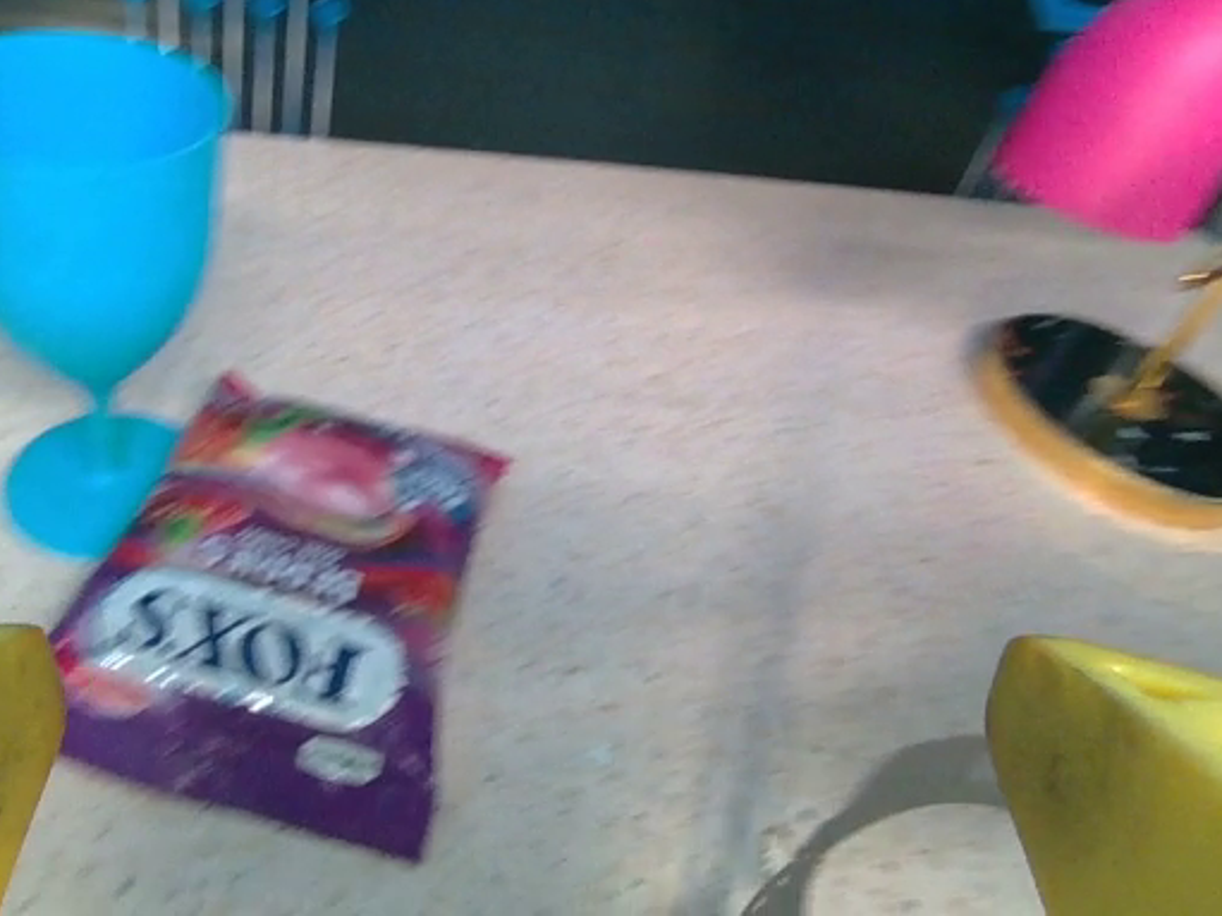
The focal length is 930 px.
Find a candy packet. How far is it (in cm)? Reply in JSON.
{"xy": [252, 651], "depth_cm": 29.2}
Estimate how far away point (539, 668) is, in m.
0.339
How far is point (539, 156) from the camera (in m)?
0.649
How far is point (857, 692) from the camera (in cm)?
35.7
